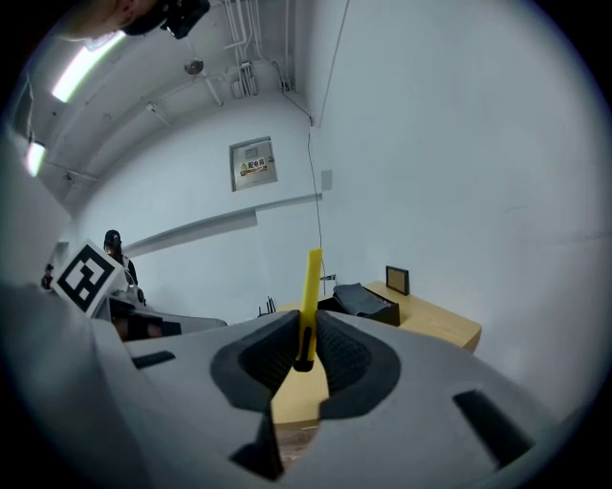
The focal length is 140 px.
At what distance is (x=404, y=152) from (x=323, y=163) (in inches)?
35.87

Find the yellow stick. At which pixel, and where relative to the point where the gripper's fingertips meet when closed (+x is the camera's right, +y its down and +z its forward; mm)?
(311, 287), offset (11, -14, 9)

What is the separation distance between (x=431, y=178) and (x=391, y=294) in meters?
0.505

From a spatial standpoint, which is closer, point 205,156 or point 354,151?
point 354,151

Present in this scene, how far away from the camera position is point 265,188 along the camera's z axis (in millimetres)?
1297

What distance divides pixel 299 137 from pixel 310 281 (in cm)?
165.9

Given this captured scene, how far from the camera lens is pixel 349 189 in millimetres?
944

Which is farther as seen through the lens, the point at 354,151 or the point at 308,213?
the point at 308,213

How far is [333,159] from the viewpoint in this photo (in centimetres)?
108.2

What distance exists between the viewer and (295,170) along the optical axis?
1.316 metres

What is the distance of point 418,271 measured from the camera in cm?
47.7

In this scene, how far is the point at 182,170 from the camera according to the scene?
126.8 centimetres

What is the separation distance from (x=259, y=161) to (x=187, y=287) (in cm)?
162.3

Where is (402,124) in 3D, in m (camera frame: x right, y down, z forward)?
(0.351, -0.427, 0.384)

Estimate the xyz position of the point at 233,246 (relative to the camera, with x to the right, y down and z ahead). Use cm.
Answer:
(-74.9, 6.4, 140.0)

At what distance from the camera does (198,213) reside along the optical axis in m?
1.258

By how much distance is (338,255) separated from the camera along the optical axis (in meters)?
1.356

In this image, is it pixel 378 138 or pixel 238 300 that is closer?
pixel 378 138
